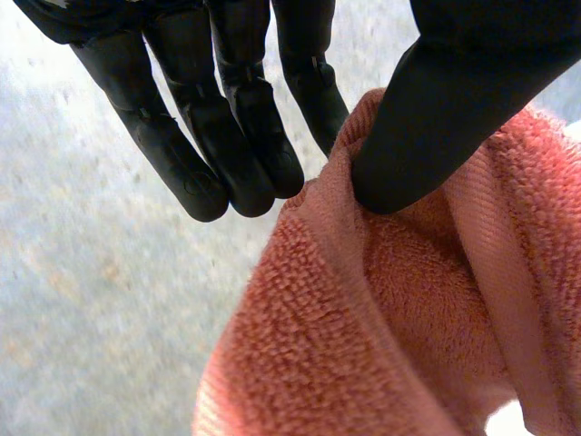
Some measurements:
[request] What's the camera's distance to the point at x=24, y=206? Use cm.
[reply] 46.8
[request] Estimate the distance from the camera to the point at x=220, y=253. Use cm.
[reply] 54.0
[request] Estimate how far from the lens the point at x=67, y=79 is. Use cm.
[reply] 49.7
